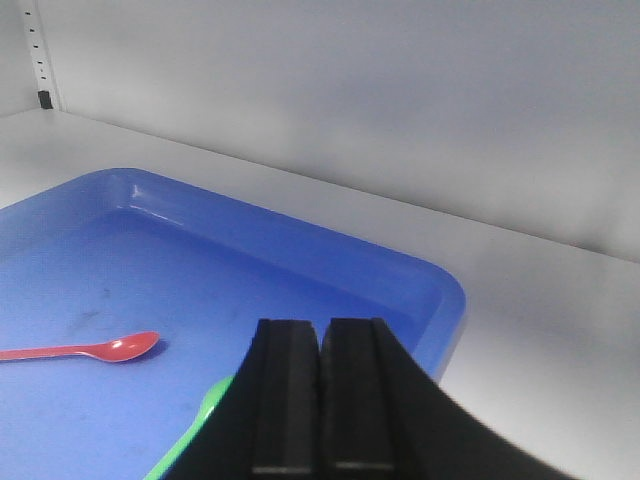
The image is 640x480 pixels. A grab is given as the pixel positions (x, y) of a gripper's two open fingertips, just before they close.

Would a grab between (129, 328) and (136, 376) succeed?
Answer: Yes

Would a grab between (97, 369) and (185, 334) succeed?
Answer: No

